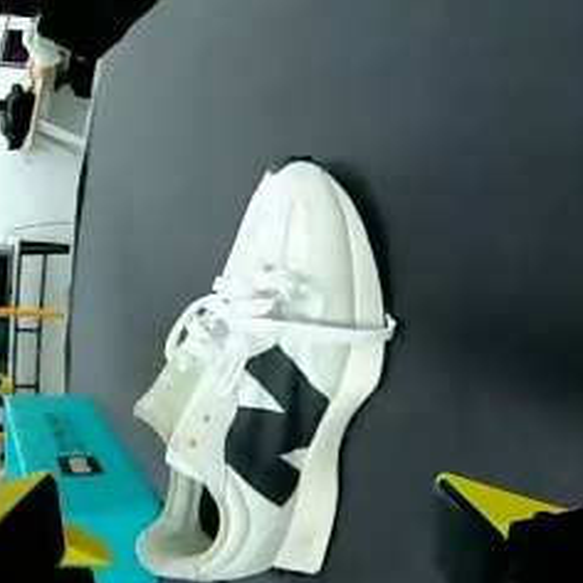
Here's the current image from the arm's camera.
Operator: Width across the shoe at 255,398, please. I need it in cm.
Robot: 12.1
Operator: Could you estimate how far the teal shoebox is from the camera in cm?
Robot: 72.2
